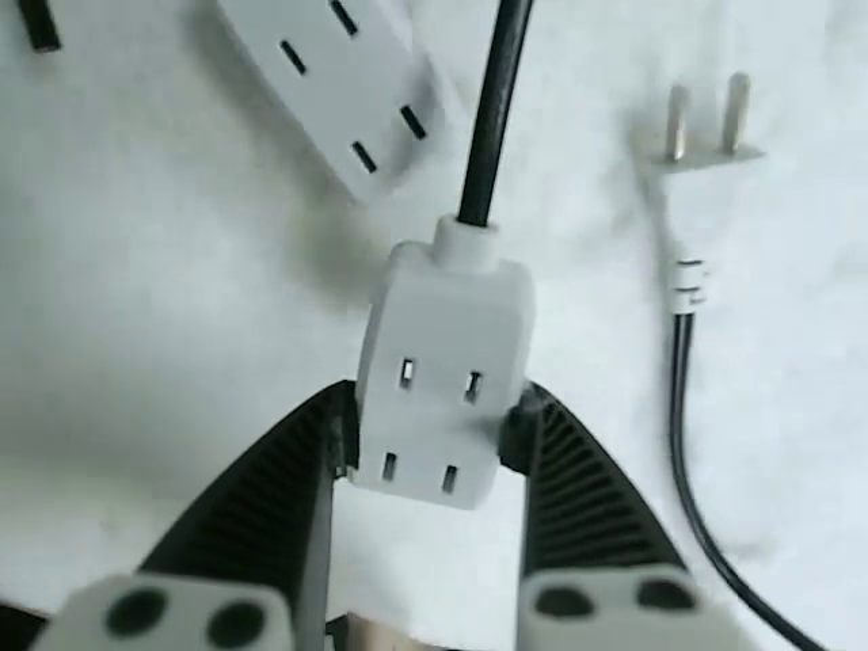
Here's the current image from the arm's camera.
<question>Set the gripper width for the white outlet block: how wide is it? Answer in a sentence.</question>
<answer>The real-world width of the white outlet block is close to 33 mm.</answer>
